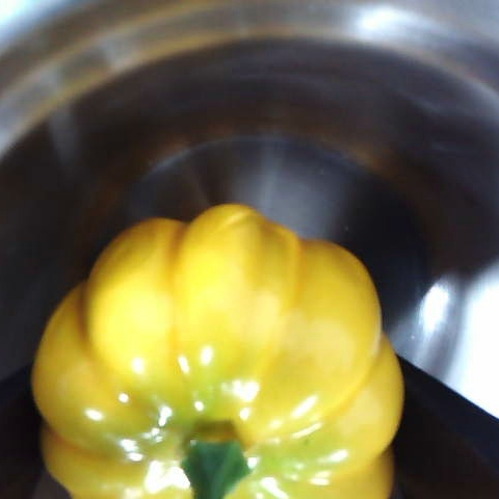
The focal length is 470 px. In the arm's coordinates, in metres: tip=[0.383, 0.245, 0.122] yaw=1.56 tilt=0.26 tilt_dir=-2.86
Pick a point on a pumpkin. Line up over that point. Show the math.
Pumpkin: pixel (218, 352)
Where the gripper would land: (218, 360)
Gap right in the picture ≈ 0.002 m
Gap up in the picture ≈ 0.019 m
Picture right, in the arm's axes = (cos(yaw), sin(yaw)) = (cos(1.56), sin(1.56)) = (0.011, 1.000)
Picture up, in the arm's axes = (-sin(yaw), cos(yaw)) = (-1.000, 0.011)
Move = gap right * picture right + gap up * picture up = 0.002 * (0.011, 1.000) + 0.019 * (-1.000, 0.011) = (-0.019, 0.002) m
Target = tip + move = (0.383, 0.245) + (-0.019, 0.002) = (0.364, 0.247) m
Distance to move = sqrt((-0.019)^2 + 0.002^2) = 0.019 m
Already lined up (within 0.02 m)? 0.019 < 0.02, so yes
